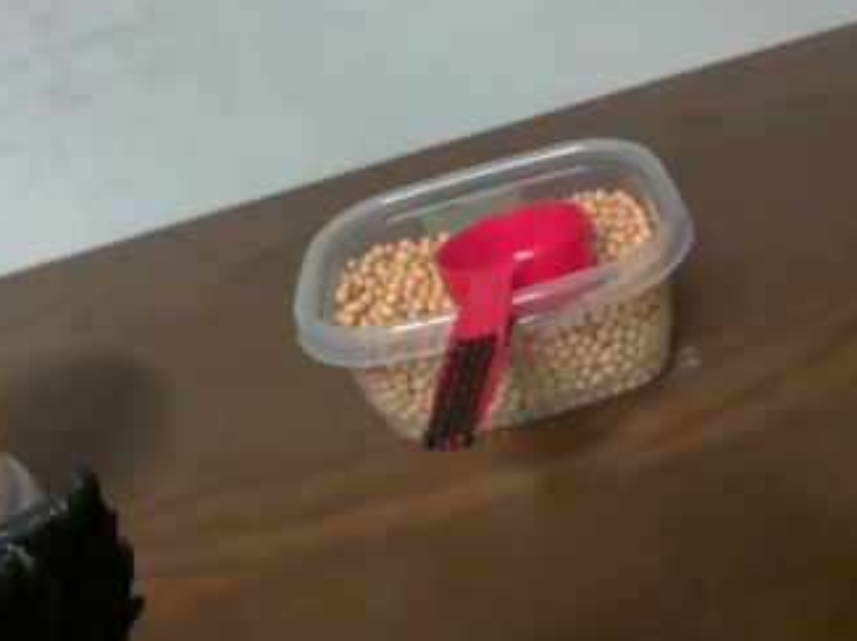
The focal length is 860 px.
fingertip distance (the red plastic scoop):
25.8 centimeters.
